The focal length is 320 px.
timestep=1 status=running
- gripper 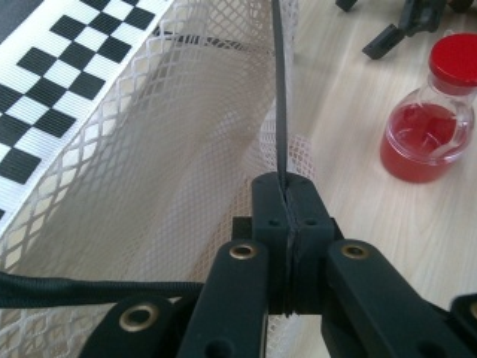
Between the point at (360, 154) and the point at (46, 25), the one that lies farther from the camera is the point at (360, 154).
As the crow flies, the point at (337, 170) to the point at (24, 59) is 26.5 centimetres.
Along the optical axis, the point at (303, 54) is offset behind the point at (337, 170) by 8.1 centimetres.
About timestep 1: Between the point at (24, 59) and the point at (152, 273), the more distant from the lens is the point at (152, 273).
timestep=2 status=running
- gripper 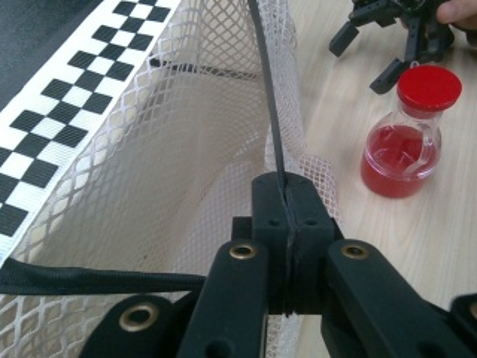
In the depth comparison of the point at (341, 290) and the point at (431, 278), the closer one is the point at (341, 290).
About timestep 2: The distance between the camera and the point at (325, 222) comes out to 8.5 centimetres.
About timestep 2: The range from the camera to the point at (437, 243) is 28.5 centimetres.
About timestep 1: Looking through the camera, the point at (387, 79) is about 35.2 centimetres away.
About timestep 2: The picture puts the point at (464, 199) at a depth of 30.2 centimetres.
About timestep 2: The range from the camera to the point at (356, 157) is 34.5 centimetres.
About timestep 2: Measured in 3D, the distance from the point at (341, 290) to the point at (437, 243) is 27.2 centimetres.
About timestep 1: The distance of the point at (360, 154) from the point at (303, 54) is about 15.4 centimetres.
